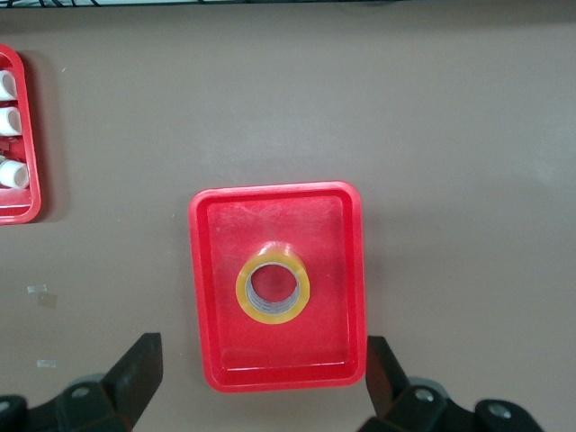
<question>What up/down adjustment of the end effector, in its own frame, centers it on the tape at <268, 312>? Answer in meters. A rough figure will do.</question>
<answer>Down: 0.13 m</answer>
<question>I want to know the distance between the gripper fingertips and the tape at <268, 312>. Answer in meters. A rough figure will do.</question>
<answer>Approx. 0.38 m</answer>
